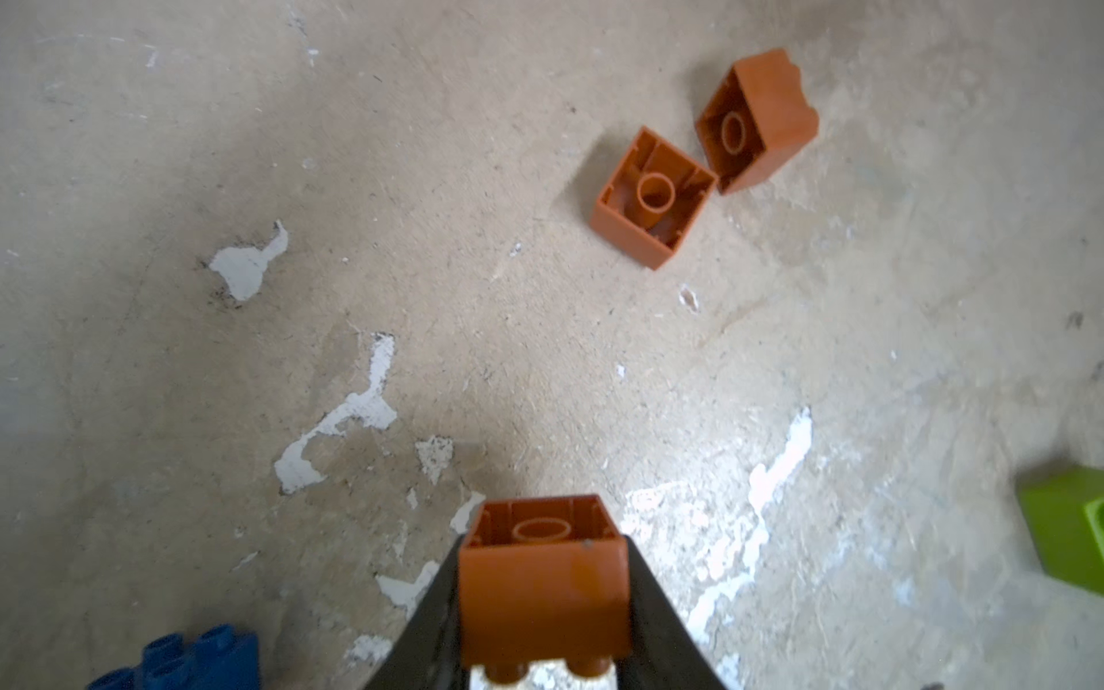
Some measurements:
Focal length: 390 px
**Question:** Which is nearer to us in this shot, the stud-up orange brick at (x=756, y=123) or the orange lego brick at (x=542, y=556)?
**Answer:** The orange lego brick

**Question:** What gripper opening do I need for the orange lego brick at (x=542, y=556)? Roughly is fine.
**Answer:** Approximately 3cm

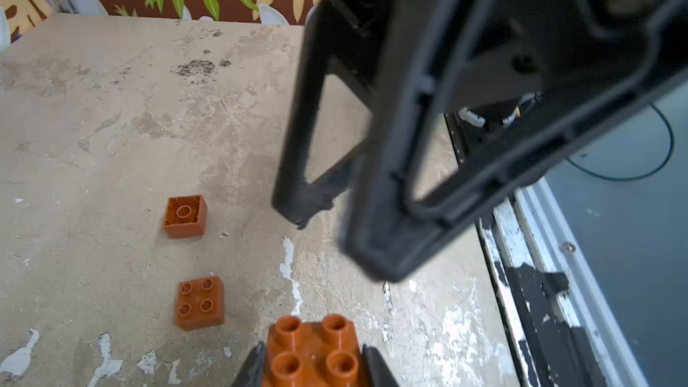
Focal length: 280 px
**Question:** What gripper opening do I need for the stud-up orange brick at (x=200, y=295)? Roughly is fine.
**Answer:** Approximately 4cm

